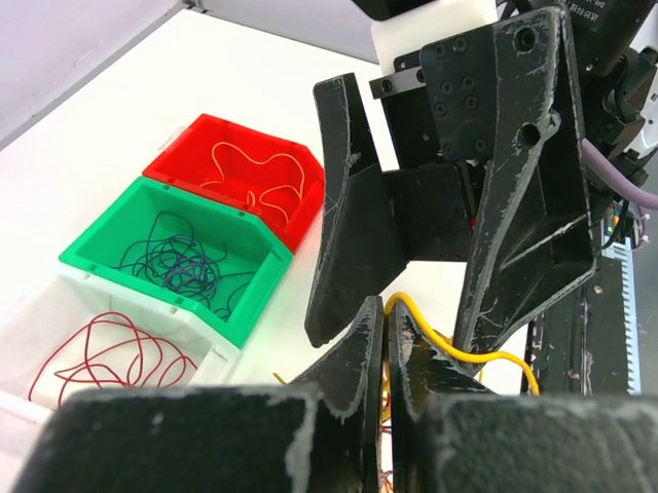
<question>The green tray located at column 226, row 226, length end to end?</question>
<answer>About 18.3cm.</answer>
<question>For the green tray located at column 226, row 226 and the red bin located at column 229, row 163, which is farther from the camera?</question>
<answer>The red bin.</answer>
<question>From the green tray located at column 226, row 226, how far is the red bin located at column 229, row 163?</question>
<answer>About 11.9cm.</answer>
